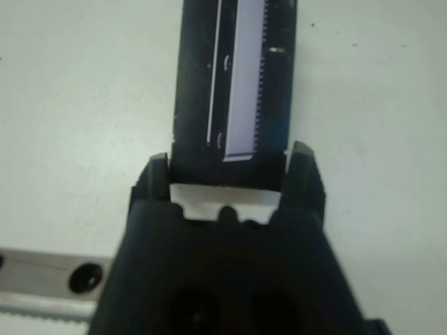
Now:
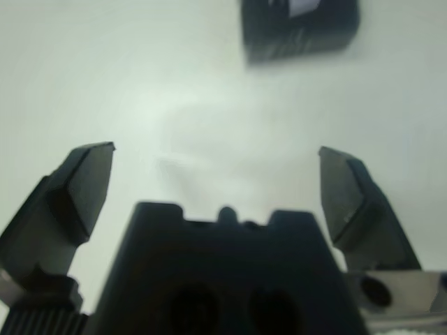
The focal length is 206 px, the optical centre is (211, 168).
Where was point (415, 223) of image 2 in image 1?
out of view
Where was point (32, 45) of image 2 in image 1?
out of view
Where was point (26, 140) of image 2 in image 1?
out of view
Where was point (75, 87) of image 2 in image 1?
out of view
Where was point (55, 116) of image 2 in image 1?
out of view
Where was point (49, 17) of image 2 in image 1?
out of view
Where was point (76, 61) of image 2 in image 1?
out of view
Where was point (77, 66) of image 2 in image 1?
out of view
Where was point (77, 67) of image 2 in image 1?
out of view
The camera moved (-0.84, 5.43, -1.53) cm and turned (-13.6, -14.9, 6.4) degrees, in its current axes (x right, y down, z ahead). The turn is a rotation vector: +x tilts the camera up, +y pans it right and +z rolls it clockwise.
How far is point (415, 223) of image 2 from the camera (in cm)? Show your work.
Match in image 1: out of view, so can't triangulate
Depth by eye ≈ 11.7 cm
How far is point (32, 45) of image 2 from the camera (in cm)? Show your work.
Match in image 1: out of view, so can't triangulate
Depth by eye ≈ 17.9 cm
